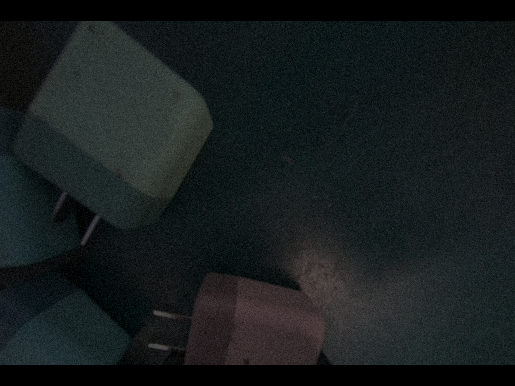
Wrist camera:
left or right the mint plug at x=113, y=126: left
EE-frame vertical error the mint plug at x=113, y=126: 0.083 m up
